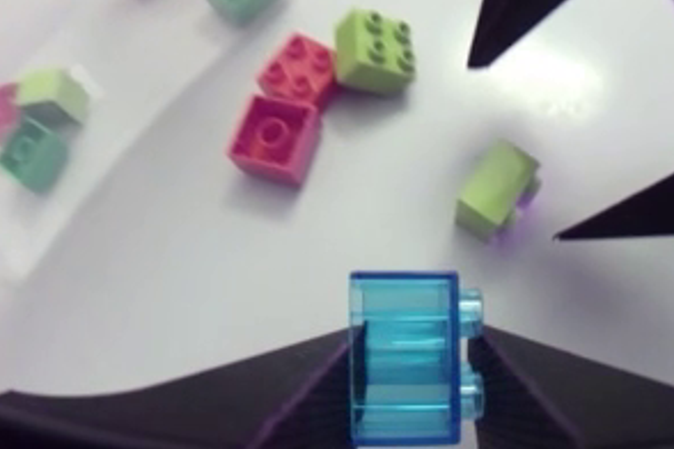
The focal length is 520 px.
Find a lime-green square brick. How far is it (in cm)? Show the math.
Position in the image: (374, 40)
Edges: (338, 51), (413, 51)
Size in the image = 413 - 338 = 75 px
Physical size ≈ 3.4 cm
Distance = focal length * physical size / size in the image = 520 * 3.4 / 75 = 23.6 cm
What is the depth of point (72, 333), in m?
0.211
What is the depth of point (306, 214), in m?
0.228
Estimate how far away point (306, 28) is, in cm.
26.1
